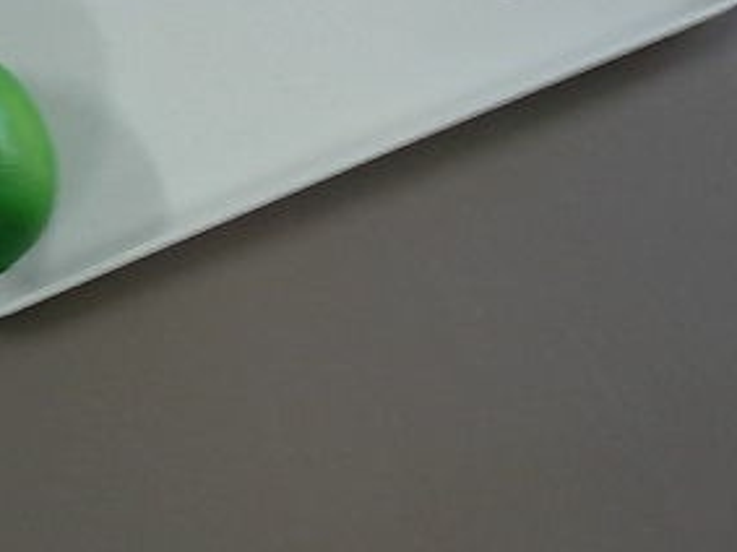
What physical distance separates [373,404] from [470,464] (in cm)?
3.5

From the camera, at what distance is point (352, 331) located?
0.38 m

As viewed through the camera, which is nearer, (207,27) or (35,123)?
(35,123)

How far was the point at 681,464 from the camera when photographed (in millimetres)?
371

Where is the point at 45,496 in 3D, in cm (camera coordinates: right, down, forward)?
(-10.2, 7.0, 37.6)

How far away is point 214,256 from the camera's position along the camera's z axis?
15.28 inches

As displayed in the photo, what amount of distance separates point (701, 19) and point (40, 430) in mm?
246

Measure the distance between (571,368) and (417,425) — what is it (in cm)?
5.0

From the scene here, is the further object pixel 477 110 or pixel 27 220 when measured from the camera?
pixel 477 110

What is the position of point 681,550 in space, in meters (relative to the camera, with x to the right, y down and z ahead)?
(0.093, 0.082, 0.367)

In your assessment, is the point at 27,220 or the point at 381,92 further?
the point at 381,92

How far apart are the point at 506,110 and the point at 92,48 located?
13.8cm

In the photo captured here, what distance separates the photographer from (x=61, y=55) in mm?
400

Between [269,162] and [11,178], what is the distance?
8.3 centimetres

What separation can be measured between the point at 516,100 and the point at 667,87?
4.8 centimetres

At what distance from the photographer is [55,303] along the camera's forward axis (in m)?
0.39

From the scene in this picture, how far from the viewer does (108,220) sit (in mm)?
389

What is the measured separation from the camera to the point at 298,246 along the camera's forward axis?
0.39 meters

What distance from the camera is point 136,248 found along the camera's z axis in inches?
15.07

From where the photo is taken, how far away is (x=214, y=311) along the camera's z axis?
0.39 metres

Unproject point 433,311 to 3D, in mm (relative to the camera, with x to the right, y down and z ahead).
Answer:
(20, 11, 382)
